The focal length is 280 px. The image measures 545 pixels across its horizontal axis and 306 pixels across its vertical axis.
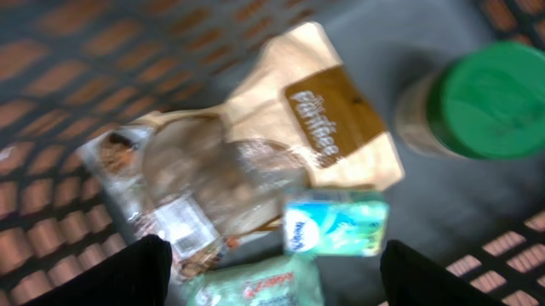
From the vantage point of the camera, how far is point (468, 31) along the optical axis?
227 mm

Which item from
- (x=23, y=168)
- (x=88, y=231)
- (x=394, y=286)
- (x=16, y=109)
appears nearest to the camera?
(x=394, y=286)

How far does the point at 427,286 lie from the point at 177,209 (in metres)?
0.196

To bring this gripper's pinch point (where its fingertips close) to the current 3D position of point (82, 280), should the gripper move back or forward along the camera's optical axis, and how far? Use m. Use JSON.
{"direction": "back", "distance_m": 0.032}

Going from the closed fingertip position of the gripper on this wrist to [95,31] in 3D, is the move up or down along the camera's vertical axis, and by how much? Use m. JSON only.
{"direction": "up", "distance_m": 0.092}

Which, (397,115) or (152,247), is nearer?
(152,247)

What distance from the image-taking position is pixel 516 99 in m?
0.151

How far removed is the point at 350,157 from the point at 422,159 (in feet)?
0.231

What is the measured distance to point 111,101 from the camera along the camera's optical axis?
0.608 ft

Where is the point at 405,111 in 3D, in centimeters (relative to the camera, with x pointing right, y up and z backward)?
(10.1, 3.2, -21.1)

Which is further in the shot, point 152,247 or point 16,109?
point 16,109

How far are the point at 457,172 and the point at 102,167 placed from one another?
0.974ft

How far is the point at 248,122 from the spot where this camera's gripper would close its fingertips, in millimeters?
126

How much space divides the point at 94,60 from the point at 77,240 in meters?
0.143

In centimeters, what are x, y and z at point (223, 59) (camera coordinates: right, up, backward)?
(-3.9, 7.3, -21.4)

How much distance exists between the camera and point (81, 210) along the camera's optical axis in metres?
0.224

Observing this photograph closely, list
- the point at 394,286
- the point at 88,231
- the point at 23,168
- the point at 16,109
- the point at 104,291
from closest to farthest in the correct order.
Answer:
the point at 104,291 < the point at 394,286 < the point at 16,109 < the point at 23,168 < the point at 88,231

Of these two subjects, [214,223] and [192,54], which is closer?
[192,54]

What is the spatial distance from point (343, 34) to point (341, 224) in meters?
0.160

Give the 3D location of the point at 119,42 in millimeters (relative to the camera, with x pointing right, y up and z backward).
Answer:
(-81, 59, -144)

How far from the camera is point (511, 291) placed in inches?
6.87

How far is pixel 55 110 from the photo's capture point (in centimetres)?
16.4

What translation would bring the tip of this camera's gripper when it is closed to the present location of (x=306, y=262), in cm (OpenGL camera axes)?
(2.8, -5.7, -13.5)

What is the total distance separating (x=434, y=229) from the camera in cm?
23.4

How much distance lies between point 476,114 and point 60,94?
233 mm

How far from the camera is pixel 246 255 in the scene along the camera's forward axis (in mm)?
249

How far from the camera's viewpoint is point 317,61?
0.224 m
